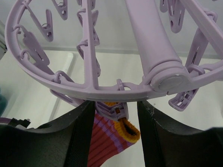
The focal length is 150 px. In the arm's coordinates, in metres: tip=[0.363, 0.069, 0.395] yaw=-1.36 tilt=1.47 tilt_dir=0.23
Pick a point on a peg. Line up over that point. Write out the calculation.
Peg: pixel (112, 108)
Where the gripper would land: (134, 152)
Offset right in the image ~ -0.003 m
Offset up in the image ~ -0.012 m (as if seen from straight overhead; perspective puts the point's pixel above the landing spot)
Image right, in the arm's axes = (cos(yaw), sin(yaw)) = (cos(-1.36), sin(-1.36)) = (0.209, -0.978)
Image up, in the arm's axes = (-sin(yaw), cos(yaw)) = (0.978, 0.209)
Move = offset right * image right + offset up * image up = -0.003 * (0.209, -0.978) + (-0.012) * (0.978, 0.209) = (-0.012, 0.000) m
Goal = tip + move = (0.363, 0.069) + (-0.012, 0.000) = (0.351, 0.069) m
Length of the move = sqrt((-0.012)**2 + 0.000**2) = 0.012 m
Already lined up (within 0.02 m)? 0.012 < 0.02, so yes
